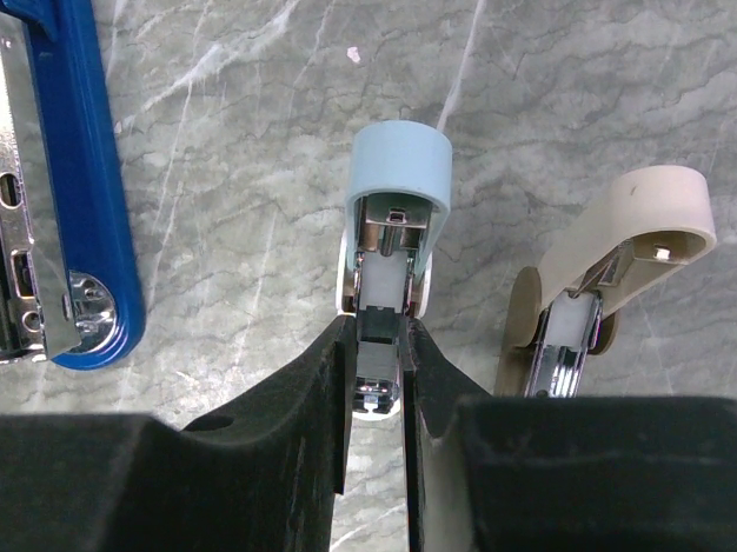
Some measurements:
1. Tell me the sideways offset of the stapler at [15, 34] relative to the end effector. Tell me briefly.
Roughly 3.8 inches to the left.
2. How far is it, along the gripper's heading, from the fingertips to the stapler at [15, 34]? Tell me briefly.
It's 2.1 inches.
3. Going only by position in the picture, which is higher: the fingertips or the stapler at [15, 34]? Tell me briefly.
The stapler at [15, 34] is higher in the picture.
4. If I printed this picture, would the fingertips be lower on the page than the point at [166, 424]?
No.
